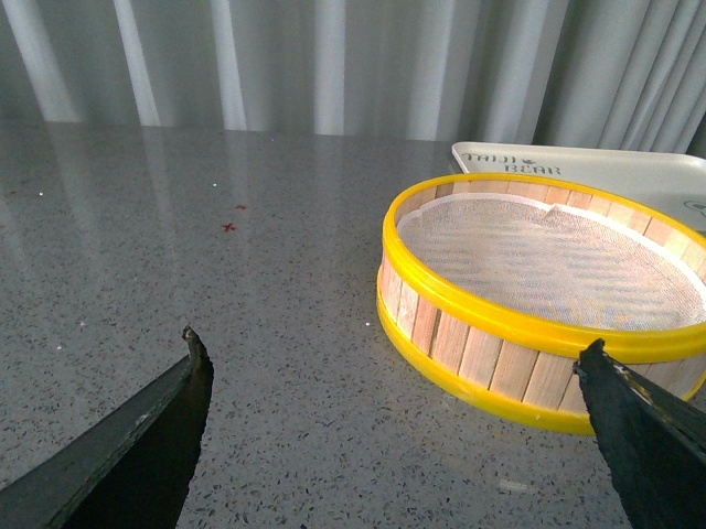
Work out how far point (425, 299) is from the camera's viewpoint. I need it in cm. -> 24.0 centimetres, roughly.
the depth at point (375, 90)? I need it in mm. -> It's roughly 691 millimetres from the lens.
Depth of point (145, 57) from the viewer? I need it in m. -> Roughly 0.631 metres.
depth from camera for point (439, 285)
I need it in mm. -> About 232 millimetres from the camera.
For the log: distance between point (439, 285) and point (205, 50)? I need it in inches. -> My estimate is 23.5 inches.
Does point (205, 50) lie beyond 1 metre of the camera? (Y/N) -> N
